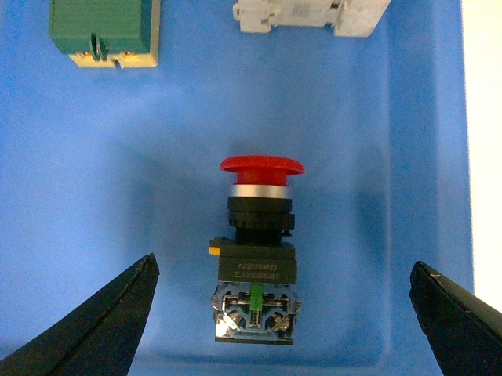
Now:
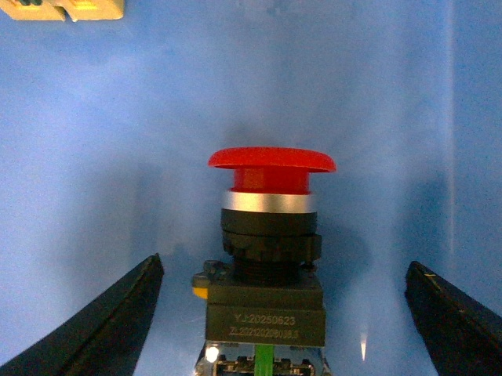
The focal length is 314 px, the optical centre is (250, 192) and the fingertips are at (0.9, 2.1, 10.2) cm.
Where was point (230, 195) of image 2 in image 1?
[234, 187]
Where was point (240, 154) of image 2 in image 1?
[241, 160]
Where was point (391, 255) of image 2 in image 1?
[346, 236]
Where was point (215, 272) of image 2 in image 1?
[222, 240]
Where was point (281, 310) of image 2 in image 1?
[267, 260]
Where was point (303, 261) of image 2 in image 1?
[282, 229]
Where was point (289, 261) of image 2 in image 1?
[273, 229]
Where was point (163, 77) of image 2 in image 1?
[184, 107]
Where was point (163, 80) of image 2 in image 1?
[184, 109]
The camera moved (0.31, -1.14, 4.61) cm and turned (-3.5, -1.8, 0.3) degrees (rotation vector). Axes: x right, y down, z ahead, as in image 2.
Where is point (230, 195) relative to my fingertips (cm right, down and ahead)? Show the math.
Same point in image 1: (234, 187)
Lens distortion: small
Corrected for the turn = (234, 187) rotated by (3.5, 1.8, -0.3) degrees = (244, 168)
Shift in y = 168 − 195 = -27 px
Pixels from centre = 168 − 192 = -24 px
Depth = (focal length × move down − pixels from centre × move ahead) / shift = (314 × (-1.14) − (-24) × 4.61) / (-27) = (-357.96 − (-110.64)) / (-27) = -247.32 / (-27) = 9.2 cm
Right of the camera = (x − centre x) × depth / focal length = (230 − 250) × 9.2 / 314 = -0.6 cm
Down from the camera = (y − centre y) × depth / focal length = (195 − 192) × 9.2 / 314 = 0.1 cm
From the fingertips = (right, down, depth) − fingertips = (-0.6, 0.1, 9.2) − (0.9, 2.1, 10.2) = (-1.5, -2.0, -1.0) cm
Between the fingers? no
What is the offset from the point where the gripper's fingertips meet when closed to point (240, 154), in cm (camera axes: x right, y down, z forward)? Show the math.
Same point in image 1: (241, 160)
Lens distortion: small, but the shift is too small to rely on once the turn is undone
Estimated depth ≈ 8.3 cm
Right of the camera = (x − centre x) × depth / focal length = (240 − 250) × 8.3 / 314 = -0.3 cm
Down from the camera = (y − centre y) × depth / focal length = (154 − 192) × 8.3 / 314 = -1.0 cm
From the fingertips = (right, down, depth) − fingertips = (-0.3, -1.0, 8.3) − (0.9, 2.1, 10.2) = (-1.2, -3.1, -1.9) cm
Between the fingers? no
